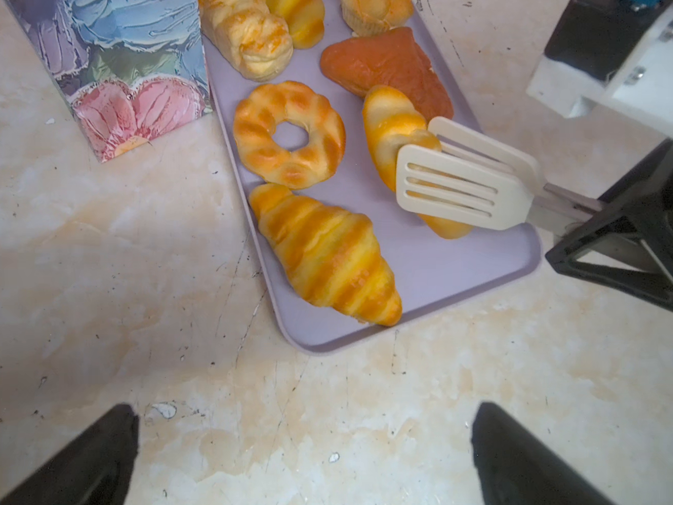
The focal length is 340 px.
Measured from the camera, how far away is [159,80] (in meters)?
0.253

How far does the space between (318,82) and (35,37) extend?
245 mm

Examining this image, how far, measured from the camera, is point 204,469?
23.8 cm

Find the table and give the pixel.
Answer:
(18,271)

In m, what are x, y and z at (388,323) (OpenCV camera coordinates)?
(0.040, 0.052, 0.287)

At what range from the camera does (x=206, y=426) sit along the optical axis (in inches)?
9.66

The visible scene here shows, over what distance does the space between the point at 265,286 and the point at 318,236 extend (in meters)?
0.064

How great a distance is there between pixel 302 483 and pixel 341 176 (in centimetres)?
23.6

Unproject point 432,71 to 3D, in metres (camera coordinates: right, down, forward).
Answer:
(0.102, -0.184, 0.374)

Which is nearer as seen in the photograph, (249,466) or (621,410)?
(249,466)

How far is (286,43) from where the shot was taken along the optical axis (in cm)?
31.2

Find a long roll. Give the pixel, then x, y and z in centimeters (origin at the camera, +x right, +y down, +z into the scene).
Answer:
[390,133], at (4.0, -8.5, 26.2)

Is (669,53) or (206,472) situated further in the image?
(206,472)

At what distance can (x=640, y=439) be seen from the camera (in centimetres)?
33.7

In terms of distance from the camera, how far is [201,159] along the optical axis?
302mm

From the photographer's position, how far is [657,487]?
1.075 ft

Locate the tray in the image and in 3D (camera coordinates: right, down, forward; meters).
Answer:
(443, 276), at (0.096, 0.019, 0.329)

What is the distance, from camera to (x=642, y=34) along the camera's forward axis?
0.141 m

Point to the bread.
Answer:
[247, 26]

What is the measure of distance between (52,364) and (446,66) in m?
0.456
